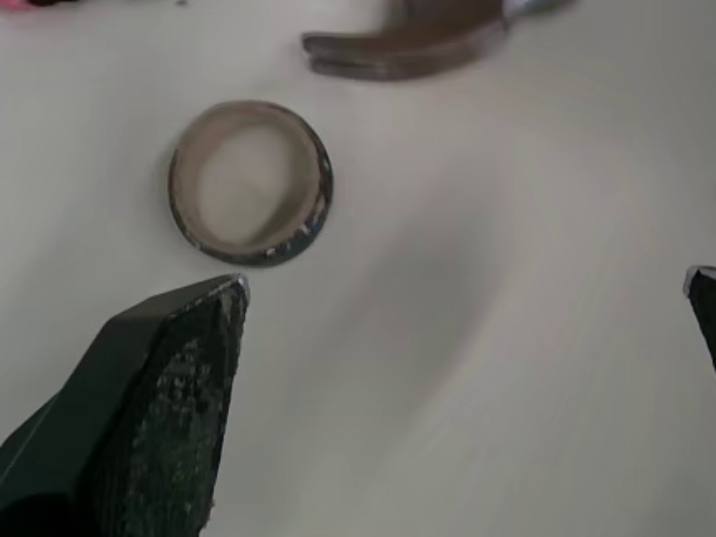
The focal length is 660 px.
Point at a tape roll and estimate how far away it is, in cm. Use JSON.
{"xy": [287, 232], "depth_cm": 15.6}
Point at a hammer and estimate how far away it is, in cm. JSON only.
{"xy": [453, 20], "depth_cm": 16.6}
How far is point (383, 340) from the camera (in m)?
0.154
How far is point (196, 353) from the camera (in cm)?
8.1
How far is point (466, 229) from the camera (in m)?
0.161
